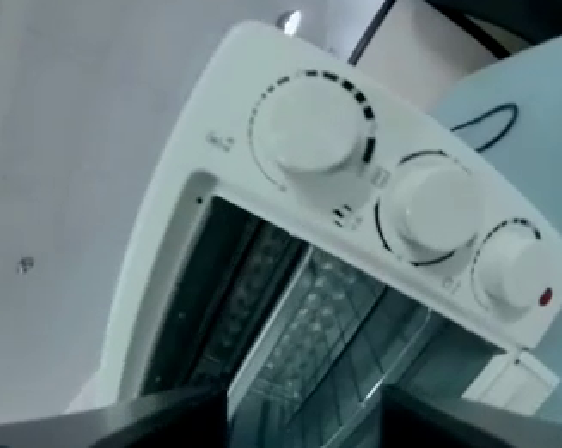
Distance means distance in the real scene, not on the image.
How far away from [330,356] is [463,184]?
0.365 metres

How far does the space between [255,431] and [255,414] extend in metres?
0.037

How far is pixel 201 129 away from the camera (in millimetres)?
112

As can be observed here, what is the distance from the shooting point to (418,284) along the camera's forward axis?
0.380 ft

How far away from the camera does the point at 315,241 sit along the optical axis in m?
0.121

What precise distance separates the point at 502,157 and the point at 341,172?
0.329 m

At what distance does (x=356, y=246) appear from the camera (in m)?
0.115

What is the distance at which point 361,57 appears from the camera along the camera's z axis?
2.106 feet

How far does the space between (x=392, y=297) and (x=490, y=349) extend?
17.9 centimetres

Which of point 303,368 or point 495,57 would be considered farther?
point 495,57

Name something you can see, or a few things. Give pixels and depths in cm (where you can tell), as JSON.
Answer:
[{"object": "tray", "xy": [306, 328], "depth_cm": 40.1}, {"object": "rack", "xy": [392, 359]}]

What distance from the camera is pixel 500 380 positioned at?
0.121 m

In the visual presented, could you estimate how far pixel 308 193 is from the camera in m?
0.112

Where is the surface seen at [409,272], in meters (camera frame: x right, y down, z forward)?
(0.062, 0.022, 0.114)

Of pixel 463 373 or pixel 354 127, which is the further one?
pixel 463 373

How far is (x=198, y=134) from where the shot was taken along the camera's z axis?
113mm

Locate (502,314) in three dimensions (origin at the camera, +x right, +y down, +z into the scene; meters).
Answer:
(0.128, 0.050, 0.114)
